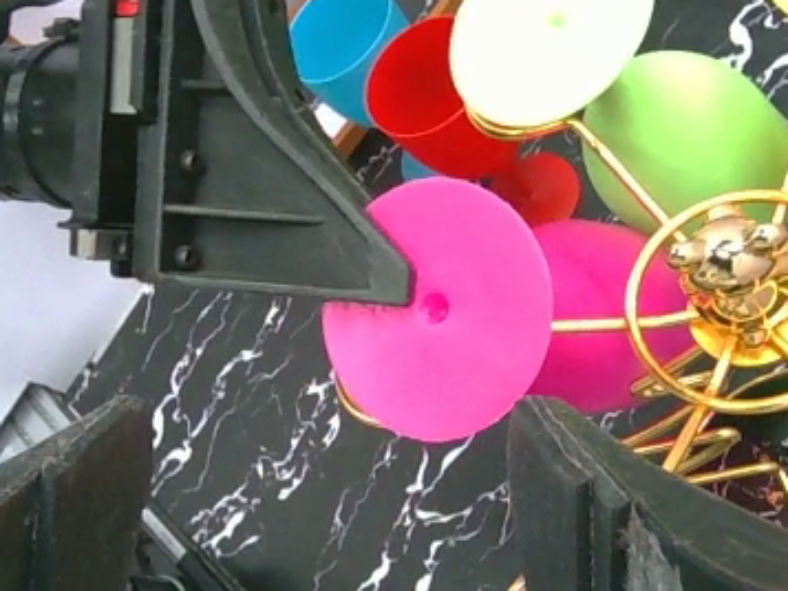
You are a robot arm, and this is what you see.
- Which direction in the picture, right or left, would the green cup at (687, 120) travel if it were pushed directly away from the gripper?
= right
- If the arm must stay on the far side of the green cup at (687, 120) from the red cup at (411, 98), which side of the green cup at (687, 120) should it be on, right or left?
= right
